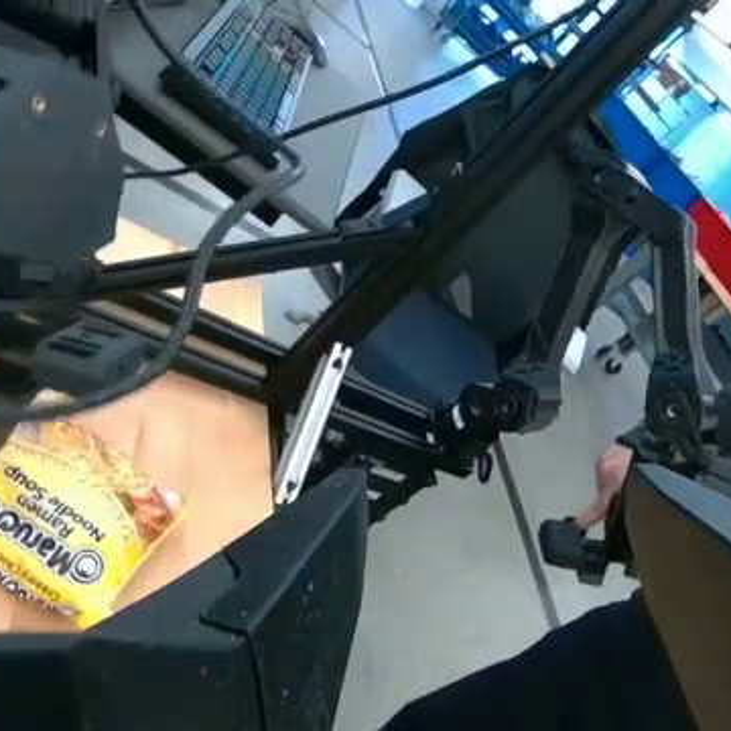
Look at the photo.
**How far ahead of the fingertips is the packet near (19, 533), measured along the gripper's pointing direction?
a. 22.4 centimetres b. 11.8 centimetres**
a.

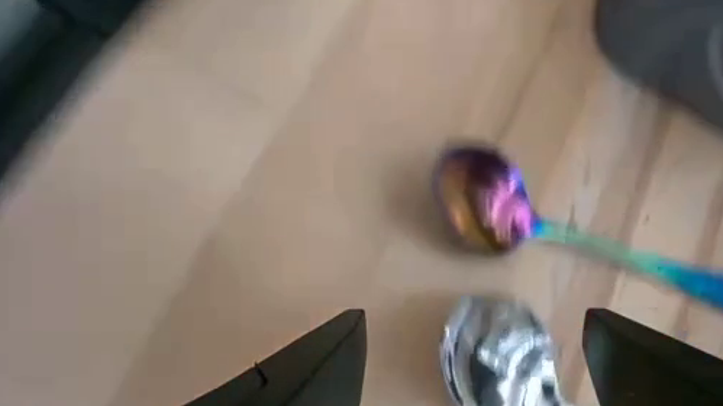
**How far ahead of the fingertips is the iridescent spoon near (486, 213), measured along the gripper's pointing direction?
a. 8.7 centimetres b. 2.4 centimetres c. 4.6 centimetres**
c.

